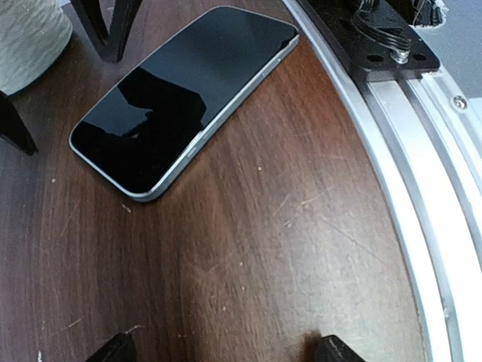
If someone pokes the right side of the phone from the camera's perspective, does it slide farther or closer with respect to the white ribbed mug? Answer: closer
From the camera's view, is it untrue that the phone is not to the right of the white ribbed mug? Answer: yes
Measuring in pixels up from the bottom edge of the photo, is the phone at a greater height than the white ribbed mug? Answer: no
